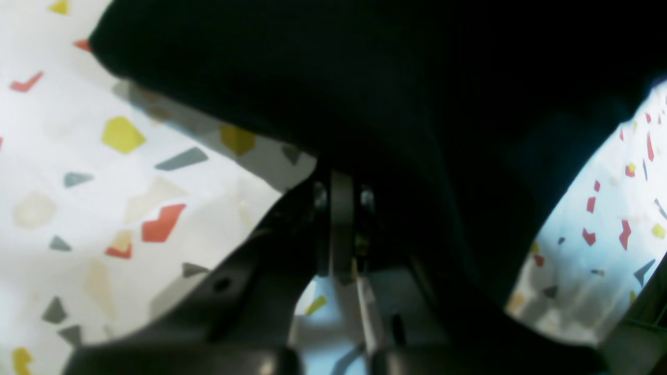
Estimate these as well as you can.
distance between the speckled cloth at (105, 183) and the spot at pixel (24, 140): 1.0 in
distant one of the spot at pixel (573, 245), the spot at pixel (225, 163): The spot at pixel (573, 245)
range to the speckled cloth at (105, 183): 3.8 in
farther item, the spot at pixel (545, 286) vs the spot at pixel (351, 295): The spot at pixel (545, 286)
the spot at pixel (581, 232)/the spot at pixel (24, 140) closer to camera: The spot at pixel (24, 140)
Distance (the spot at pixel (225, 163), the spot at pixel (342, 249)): 2.2 in
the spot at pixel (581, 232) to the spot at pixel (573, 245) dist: 0.4 in
